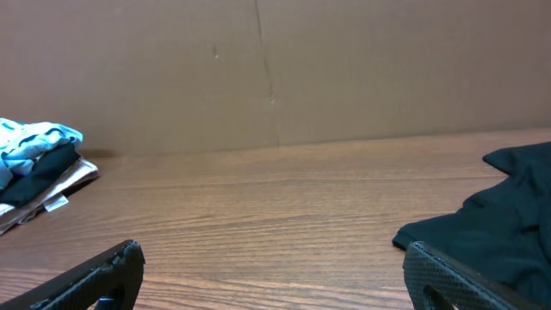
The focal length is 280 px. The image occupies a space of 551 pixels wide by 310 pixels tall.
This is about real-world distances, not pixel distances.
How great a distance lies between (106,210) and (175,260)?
0.23 meters

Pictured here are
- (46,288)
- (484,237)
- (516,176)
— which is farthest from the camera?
(516,176)

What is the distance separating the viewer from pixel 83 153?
2.532 ft

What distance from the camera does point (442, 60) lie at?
515mm

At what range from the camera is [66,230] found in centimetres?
47.4

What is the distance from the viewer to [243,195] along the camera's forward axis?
485 mm

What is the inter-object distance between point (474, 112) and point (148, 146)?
0.75m

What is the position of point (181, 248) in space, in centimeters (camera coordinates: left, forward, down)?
(12.8, 38.8, 13.2)

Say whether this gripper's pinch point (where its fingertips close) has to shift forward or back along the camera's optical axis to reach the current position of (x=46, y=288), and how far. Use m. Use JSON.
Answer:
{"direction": "back", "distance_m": 0.034}

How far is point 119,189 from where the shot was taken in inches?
22.91

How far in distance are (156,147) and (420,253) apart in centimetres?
72.4

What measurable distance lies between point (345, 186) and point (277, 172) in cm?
13.8

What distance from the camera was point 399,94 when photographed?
0.56 meters

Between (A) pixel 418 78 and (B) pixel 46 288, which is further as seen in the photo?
(A) pixel 418 78

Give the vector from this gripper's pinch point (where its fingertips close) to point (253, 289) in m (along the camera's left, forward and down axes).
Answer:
(0.021, 0.214, 0.116)

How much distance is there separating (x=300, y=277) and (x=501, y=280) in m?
0.19

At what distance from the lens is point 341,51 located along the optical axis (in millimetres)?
536

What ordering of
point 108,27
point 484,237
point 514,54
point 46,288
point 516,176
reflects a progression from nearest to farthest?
point 46,288 → point 484,237 → point 516,176 → point 514,54 → point 108,27

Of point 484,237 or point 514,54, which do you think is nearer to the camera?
point 484,237

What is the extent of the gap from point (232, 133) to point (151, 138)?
0.21 m

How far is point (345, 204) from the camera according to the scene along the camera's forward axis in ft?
1.38

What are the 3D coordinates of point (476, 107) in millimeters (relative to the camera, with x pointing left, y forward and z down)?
(-401, 545, -92)

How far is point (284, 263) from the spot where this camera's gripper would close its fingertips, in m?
0.26

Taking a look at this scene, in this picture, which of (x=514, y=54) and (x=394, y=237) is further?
(x=514, y=54)

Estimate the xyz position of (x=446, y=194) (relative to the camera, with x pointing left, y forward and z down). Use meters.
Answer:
(-0.253, 0.404, 0.059)

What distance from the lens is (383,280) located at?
0.29 metres

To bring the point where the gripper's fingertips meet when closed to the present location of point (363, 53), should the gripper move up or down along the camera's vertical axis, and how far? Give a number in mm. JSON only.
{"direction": "up", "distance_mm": 226}
